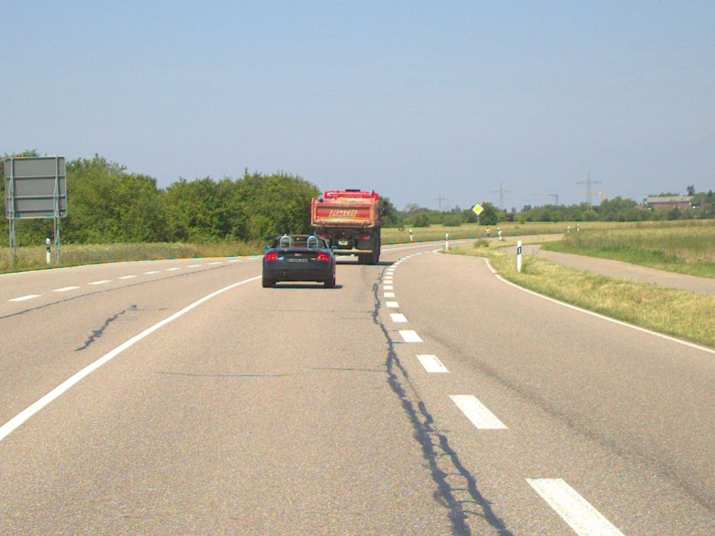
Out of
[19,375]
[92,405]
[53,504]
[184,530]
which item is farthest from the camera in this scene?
[19,375]

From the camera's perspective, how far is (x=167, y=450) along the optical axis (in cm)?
1421

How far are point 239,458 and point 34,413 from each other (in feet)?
11.4

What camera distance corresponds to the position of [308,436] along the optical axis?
15253mm

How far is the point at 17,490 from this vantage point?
12.0 m

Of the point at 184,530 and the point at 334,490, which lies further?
the point at 334,490

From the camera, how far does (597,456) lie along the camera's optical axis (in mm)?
14202

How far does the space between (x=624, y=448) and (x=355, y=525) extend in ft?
14.0

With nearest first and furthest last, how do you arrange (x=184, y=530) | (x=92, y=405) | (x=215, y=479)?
(x=184, y=530), (x=215, y=479), (x=92, y=405)

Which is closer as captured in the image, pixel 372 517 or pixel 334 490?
pixel 372 517

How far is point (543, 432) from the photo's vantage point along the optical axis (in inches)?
615

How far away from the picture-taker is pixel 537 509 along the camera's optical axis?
11.4 m

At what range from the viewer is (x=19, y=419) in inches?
634

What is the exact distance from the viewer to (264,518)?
35.9ft

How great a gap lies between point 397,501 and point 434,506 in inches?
10.8

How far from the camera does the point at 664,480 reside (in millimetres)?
12880

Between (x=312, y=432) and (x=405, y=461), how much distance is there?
1.95 meters

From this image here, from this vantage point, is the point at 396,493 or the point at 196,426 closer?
the point at 396,493

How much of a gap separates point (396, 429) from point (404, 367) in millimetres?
6856

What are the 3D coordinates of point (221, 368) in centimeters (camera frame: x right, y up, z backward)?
(-143, -105, -2209)

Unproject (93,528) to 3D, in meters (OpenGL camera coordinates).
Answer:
(-1.32, -1.30, -10.52)

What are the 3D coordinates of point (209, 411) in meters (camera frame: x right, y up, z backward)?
(-1.21, -1.17, -17.13)

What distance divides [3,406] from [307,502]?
626cm
